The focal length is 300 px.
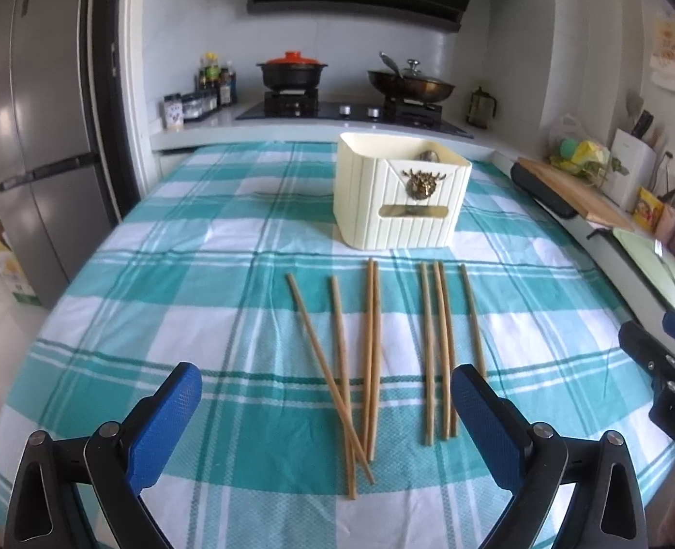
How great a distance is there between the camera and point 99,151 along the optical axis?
2.026ft

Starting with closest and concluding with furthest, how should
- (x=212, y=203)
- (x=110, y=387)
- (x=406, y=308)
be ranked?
(x=110, y=387), (x=406, y=308), (x=212, y=203)

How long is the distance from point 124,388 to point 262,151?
629 millimetres

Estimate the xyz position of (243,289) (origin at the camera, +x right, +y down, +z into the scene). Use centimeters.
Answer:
(-10.1, 1.6, 31.0)

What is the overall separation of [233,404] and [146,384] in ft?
0.276

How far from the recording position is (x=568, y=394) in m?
0.223

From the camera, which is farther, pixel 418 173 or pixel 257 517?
pixel 418 173

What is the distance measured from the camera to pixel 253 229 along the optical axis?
0.401 meters

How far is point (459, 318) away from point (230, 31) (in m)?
1.369

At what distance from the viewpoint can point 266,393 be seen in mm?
220

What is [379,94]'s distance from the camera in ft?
3.743

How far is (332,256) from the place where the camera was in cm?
36.7

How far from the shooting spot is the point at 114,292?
285 millimetres

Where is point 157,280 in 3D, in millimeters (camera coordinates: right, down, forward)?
(-214, 6, 309)

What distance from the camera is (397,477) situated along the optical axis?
17.2 cm

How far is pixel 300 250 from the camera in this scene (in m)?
0.372

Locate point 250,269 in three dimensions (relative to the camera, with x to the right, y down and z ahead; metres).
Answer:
(-0.101, -0.006, 0.337)

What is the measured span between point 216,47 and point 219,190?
0.986 m

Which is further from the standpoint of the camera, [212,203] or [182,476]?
[212,203]

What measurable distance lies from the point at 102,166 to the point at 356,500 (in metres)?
0.992

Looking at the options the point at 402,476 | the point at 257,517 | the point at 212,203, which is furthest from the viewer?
the point at 212,203

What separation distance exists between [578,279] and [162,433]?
551mm

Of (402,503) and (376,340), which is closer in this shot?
(402,503)
